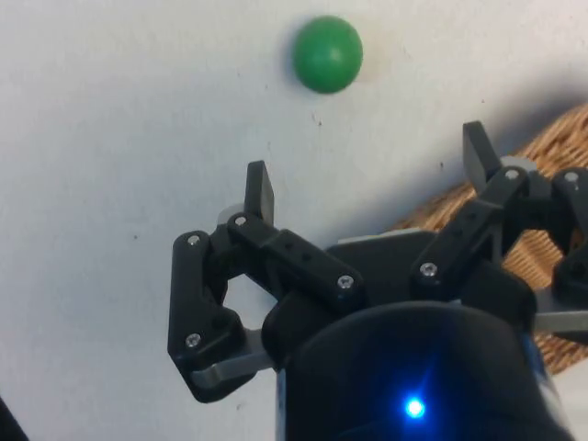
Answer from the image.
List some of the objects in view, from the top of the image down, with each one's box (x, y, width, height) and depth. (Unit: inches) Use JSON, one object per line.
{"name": "green ball", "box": [293, 16, 70, 78], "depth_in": 12.5}
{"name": "brown wicker basket", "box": [395, 105, 193, 269], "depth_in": 13.2}

